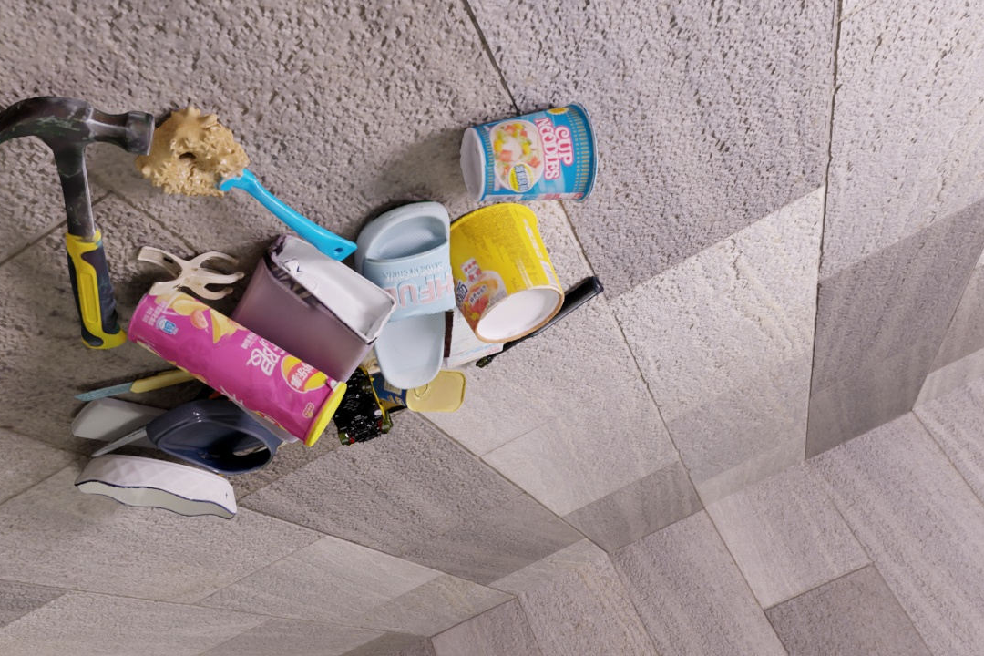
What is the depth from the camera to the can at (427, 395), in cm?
111.7
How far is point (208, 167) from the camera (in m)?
0.727
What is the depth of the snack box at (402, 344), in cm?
102.7
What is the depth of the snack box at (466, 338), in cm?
110.2
